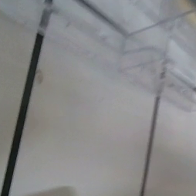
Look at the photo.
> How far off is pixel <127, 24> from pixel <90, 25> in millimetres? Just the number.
31
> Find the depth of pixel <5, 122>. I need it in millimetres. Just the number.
120
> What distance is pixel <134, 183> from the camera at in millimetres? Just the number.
184
